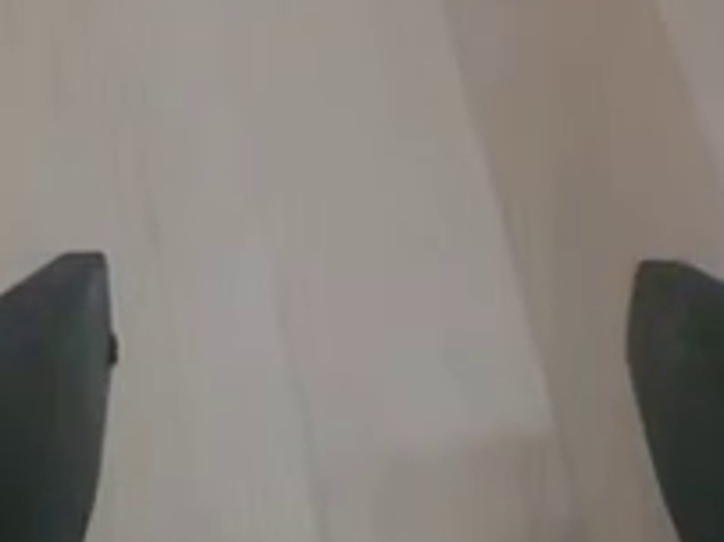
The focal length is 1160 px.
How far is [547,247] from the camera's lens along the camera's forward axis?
0.229 metres

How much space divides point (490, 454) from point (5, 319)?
0.446ft

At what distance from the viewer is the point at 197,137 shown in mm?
229

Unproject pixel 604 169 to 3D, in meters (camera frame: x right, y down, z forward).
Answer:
(0.048, -0.021, 0.237)

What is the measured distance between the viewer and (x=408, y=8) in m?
0.245

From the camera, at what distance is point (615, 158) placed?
0.781 feet

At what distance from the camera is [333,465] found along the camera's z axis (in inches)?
8.27

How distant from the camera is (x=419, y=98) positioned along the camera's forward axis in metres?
0.238

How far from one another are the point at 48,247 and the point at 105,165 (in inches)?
0.79

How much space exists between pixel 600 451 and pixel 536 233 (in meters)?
0.043

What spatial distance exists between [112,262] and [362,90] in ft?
0.203

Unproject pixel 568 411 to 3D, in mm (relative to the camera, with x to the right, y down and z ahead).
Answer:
(37, 25, 218)

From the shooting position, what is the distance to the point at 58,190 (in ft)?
0.728

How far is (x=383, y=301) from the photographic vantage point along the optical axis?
222 millimetres

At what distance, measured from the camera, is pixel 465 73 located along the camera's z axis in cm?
24.1

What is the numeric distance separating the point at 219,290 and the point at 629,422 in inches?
3.11

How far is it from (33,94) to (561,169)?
108mm

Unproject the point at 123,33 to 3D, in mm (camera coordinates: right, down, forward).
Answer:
(-50, -50, 235)
